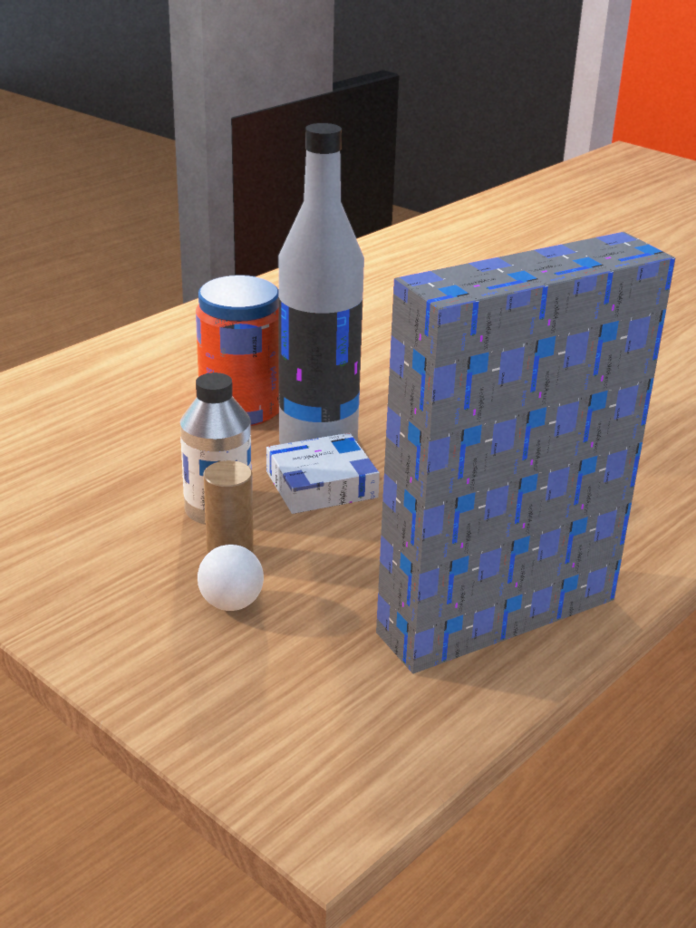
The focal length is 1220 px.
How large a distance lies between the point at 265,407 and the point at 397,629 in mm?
357

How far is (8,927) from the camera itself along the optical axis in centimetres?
176.4

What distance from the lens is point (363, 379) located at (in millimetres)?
1284

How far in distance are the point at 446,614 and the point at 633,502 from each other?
0.295 m

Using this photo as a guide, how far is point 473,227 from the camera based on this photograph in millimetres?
1669

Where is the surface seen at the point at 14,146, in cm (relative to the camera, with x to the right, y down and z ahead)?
(-132.1, -125.9, 483.7)

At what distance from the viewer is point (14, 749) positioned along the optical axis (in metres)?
2.062

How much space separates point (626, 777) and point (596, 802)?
8.3cm

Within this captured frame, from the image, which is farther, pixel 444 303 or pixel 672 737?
pixel 672 737

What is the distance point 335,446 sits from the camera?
1111 millimetres

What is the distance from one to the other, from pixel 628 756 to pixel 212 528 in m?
1.334

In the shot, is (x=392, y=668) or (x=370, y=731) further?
(x=392, y=668)

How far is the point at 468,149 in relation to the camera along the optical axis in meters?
4.087

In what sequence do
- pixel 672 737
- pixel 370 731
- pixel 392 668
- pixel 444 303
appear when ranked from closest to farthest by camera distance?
pixel 444 303
pixel 370 731
pixel 392 668
pixel 672 737

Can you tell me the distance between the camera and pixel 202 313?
3.767 ft

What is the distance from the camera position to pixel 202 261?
227.5cm

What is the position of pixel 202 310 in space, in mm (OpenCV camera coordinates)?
(-136, -144, 1145)
